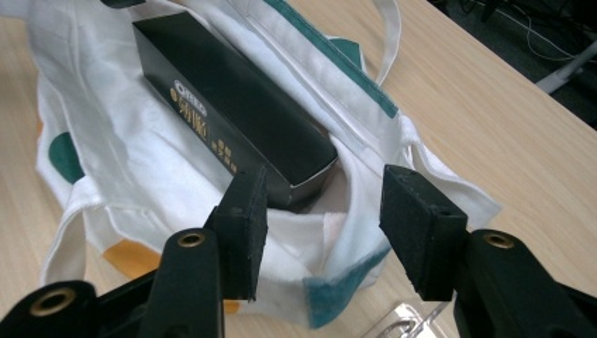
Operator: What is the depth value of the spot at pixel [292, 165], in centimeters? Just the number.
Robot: 19.4
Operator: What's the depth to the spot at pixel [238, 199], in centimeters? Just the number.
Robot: 8.0
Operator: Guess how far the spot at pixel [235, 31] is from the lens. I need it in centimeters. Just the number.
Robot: 24.9
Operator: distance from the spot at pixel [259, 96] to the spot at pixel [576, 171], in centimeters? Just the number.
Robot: 31.9
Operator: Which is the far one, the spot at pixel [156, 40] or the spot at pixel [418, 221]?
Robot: spot at pixel [156, 40]
